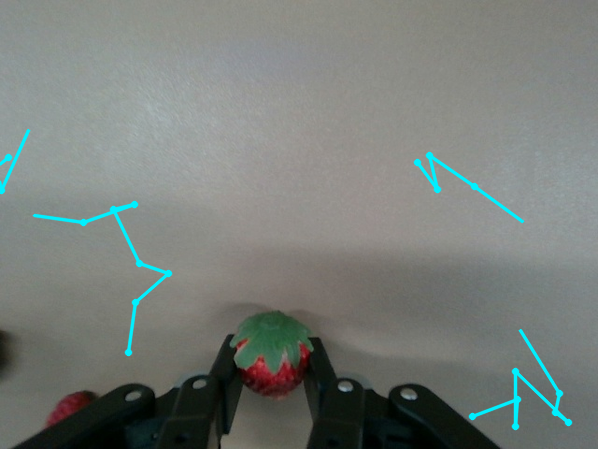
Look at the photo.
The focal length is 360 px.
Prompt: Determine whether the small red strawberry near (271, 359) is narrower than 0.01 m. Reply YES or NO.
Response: NO

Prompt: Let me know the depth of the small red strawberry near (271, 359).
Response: 0.13 m

